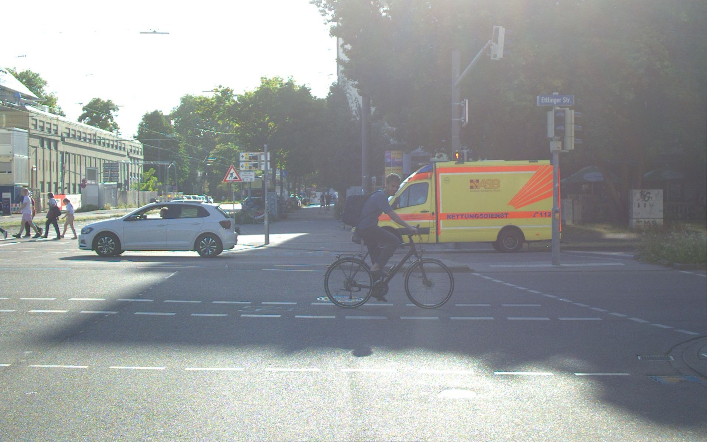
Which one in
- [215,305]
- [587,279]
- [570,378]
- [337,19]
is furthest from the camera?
[337,19]

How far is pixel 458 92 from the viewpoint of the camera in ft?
149

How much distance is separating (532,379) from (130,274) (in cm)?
1361

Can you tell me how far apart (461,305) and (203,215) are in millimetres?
14987

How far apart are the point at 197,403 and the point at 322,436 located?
1535 millimetres

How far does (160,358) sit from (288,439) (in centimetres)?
422

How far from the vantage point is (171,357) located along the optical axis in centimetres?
1228

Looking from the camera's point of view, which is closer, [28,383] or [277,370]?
[28,383]

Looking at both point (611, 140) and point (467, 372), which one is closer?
point (467, 372)

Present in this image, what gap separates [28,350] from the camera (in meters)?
12.6

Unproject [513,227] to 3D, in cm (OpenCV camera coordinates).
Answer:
(478, 33, 3724)

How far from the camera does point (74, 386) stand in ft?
33.7

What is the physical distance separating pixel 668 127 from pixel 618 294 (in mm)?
27068

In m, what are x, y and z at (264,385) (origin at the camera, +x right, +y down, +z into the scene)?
(-0.72, 1.41, 10.54)

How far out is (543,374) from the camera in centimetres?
1157

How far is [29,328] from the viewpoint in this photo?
14.5 meters

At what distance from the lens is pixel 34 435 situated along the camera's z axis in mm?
8347

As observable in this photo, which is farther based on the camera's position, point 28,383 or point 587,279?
point 587,279

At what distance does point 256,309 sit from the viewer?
17.4 meters

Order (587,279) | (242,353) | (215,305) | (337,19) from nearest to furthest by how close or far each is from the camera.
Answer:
(242,353) → (215,305) → (587,279) → (337,19)

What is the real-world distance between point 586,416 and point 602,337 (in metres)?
5.19

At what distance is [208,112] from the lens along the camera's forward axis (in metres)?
78.9

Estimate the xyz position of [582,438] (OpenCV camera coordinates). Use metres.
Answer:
(1.56, 1.48, 8.50)
